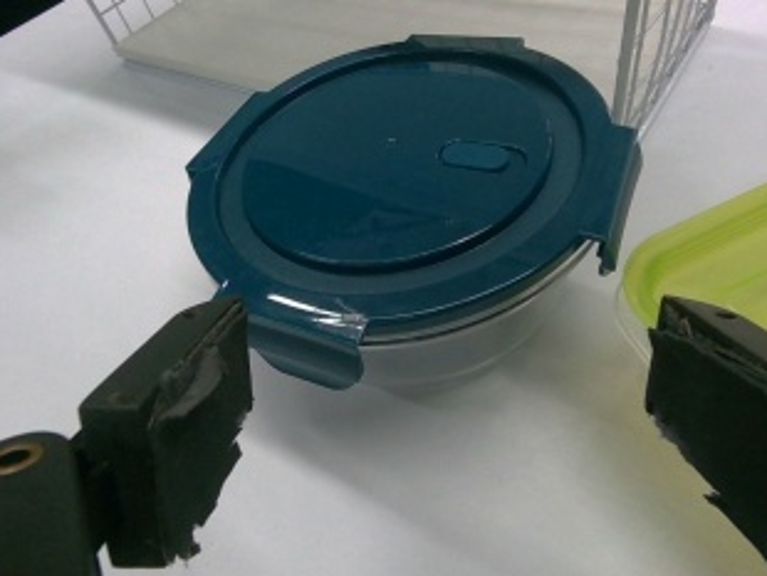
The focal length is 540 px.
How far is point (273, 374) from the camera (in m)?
0.222
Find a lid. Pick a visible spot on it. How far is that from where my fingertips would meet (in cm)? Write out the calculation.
Where the fingertips would meet: pixel (444, 327), depth ≈ 11.2 cm
Lid: pixel (404, 179), depth ≈ 17.7 cm
Ahead = object depth - fingertip depth = 17.7 - 11.2 = 6.5 cm
Right of the fingertips ≈ -0.8 cm
Down from the fingertips ≈ -4.5 cm
Distance = √(ahead² + right² + down²) = √(6.5² + (-0.8)² + (-4.5)²) = 7.9 cm
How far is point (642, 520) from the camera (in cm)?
16.5
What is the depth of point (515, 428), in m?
0.190
